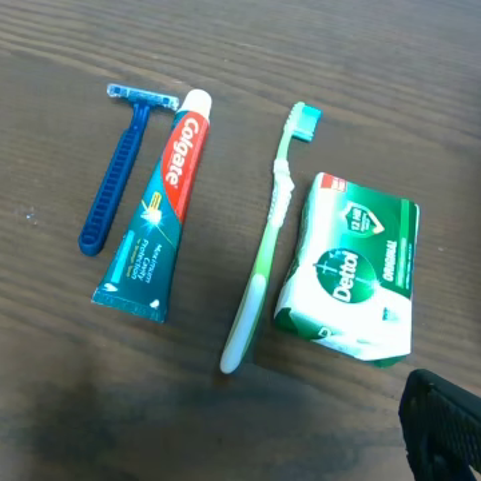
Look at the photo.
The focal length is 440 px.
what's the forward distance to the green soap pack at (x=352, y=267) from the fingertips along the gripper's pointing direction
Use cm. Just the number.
9.9
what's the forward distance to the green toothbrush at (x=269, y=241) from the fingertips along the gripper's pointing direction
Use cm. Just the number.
13.6
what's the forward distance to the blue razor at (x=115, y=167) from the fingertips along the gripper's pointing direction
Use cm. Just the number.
16.6
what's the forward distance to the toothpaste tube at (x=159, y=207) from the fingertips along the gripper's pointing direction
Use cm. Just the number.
13.4
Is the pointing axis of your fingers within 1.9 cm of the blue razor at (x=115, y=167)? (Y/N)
N
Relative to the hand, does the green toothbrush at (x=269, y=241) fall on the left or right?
right
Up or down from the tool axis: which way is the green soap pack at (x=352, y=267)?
down
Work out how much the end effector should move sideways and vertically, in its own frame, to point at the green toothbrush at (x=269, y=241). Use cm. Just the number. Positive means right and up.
[4.5, -2.9]
